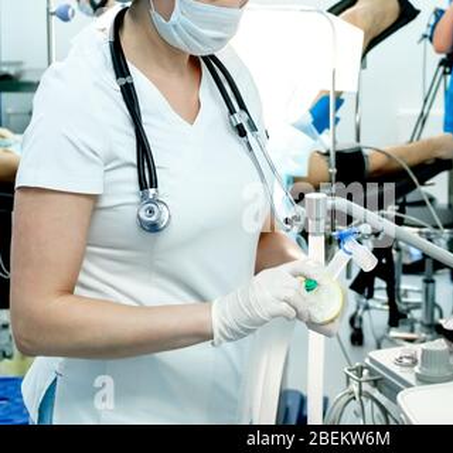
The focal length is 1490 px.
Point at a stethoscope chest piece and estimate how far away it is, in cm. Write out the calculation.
Location: (152, 213)
Edge pixels: (149, 190), (156, 231)
Size in the image = √((156 − 149)² + (231 − 190)²) = 42 px
Actual size ≈ 6.8 cm
Distance from the camera = focal length × actual size ÷ size in the image = 1490 × 6.8 ÷ 42 = 241.2 cm
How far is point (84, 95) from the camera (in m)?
2.43
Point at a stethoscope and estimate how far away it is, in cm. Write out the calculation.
Location: (145, 156)
Edge pixels: (111, 54), (289, 230)
Size in the image = √((289 − 111)² + (230 − 54)²) = 250 px
Actual size ≈ 41.2 cm
Distance from the camera = focal length × actual size ÷ size in the image = 1490 × 41.2 ÷ 250 = 245.6 cm
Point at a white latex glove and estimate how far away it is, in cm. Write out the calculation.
Location: (264, 300)
Edge pixels: (213, 330), (322, 268)
Size in the image = √((322 − 213)² + (330 − 268)²) = 125 px
Actual size ≈ 20.7 cm
Distance from the camera = focal length × actual size ÷ size in the image = 1490 × 20.7 ÷ 125 = 246.7 cm
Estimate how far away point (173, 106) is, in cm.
258.0
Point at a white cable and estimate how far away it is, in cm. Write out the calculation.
Location: (412, 179)
Edge pixels: (367, 145), (443, 230)
Size in the image = √((443 − 367)² + (230 − 145)²) = 114 px
Actual size ≈ 34.0 cm
Distance from the camera = focal length × actual size ÷ size in the image = 1490 × 34.0 ÷ 114 = 444.4 cm
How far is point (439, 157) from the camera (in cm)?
467.9
